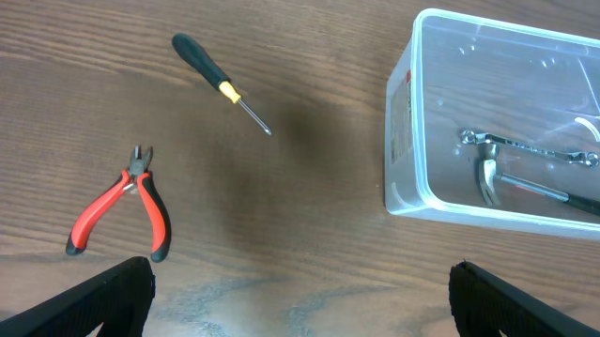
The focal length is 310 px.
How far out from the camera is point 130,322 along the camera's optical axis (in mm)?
85

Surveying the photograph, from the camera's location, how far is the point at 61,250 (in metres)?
0.264

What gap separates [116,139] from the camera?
0.982ft

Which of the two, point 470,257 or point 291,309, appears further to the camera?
point 470,257

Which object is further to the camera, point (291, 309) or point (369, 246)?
point (369, 246)

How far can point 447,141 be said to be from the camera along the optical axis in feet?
1.131

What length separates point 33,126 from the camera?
293 mm

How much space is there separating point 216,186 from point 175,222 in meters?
0.050

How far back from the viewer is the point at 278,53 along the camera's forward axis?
0.355 metres

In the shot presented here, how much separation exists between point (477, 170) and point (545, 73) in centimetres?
12.9

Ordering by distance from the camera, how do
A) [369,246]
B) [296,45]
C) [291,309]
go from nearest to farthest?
1. [291,309]
2. [369,246]
3. [296,45]

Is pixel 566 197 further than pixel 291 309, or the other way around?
pixel 566 197

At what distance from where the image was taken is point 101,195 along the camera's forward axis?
28.0 centimetres

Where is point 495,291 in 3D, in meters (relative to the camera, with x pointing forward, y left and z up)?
(0.073, -0.048, -0.030)

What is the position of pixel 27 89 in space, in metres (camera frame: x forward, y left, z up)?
(0.304, 0.272, 0.079)

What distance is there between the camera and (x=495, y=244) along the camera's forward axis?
31.5 centimetres

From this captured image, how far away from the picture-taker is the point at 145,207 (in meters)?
0.283

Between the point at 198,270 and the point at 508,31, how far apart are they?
1.176 ft

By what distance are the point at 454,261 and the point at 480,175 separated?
0.102 m

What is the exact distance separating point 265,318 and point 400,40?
1.160 feet

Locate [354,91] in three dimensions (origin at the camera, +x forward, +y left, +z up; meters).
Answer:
(0.351, -0.063, 0.089)

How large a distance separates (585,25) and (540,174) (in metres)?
0.269

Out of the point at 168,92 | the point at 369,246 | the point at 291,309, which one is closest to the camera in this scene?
the point at 291,309
